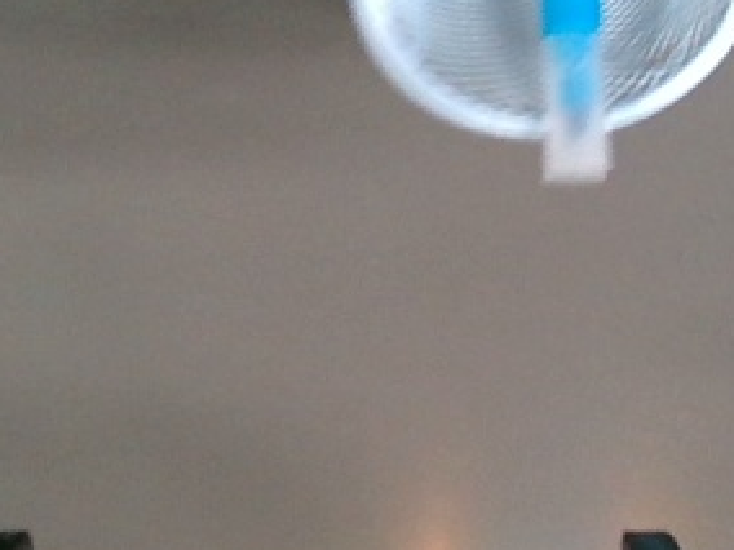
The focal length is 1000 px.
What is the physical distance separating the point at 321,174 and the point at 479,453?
0.214 m

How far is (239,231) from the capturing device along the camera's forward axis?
435mm

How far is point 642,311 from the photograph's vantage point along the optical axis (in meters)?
0.449

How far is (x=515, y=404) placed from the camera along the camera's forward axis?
511mm

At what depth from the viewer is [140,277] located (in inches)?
18.26

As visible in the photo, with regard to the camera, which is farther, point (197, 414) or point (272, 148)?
point (197, 414)

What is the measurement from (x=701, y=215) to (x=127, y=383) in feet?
0.985

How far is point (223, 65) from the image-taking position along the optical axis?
1.210 feet

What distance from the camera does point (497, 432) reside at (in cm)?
53.3

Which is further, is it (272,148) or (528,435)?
(528,435)

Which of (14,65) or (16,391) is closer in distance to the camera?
(14,65)

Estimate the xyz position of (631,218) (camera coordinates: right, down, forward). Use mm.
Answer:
(108, -24, 407)

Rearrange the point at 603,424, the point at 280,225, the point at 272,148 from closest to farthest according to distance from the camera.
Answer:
the point at 272,148
the point at 280,225
the point at 603,424

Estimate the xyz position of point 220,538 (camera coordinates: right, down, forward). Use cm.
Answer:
(-9.3, 16.8, 64.9)

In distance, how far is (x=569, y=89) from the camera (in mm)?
251

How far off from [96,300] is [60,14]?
0.537 feet

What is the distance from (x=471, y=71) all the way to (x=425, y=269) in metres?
0.195

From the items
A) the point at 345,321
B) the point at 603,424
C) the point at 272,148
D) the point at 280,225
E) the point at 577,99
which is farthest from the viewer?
the point at 603,424

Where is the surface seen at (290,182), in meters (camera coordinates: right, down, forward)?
(-0.031, -0.038, 0.410)

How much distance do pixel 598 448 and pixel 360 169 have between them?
227mm

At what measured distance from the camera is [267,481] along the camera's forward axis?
59.1 cm

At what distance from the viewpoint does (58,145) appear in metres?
0.406

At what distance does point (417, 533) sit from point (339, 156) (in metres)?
0.305
